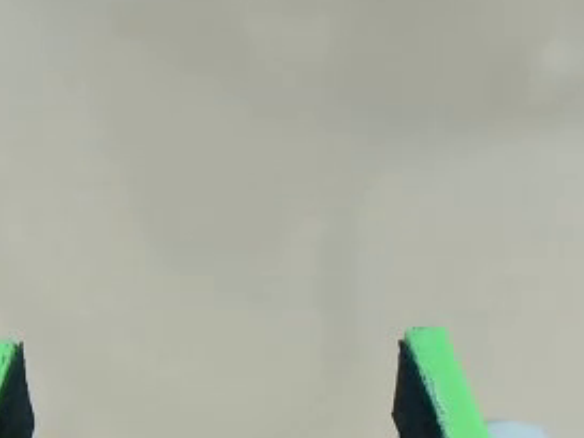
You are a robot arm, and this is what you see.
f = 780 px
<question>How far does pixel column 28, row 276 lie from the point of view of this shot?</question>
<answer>402 mm</answer>
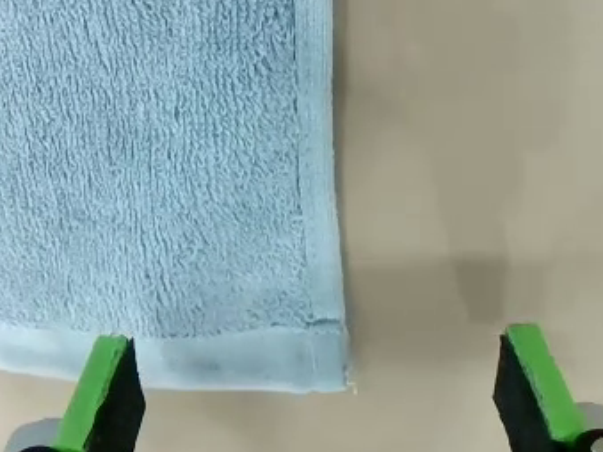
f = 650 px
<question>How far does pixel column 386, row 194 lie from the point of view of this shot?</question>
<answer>144 mm</answer>
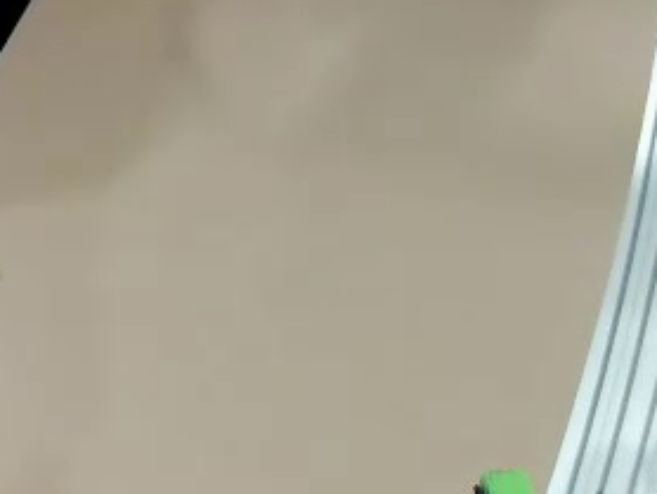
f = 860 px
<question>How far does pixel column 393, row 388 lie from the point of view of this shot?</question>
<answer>673 mm</answer>
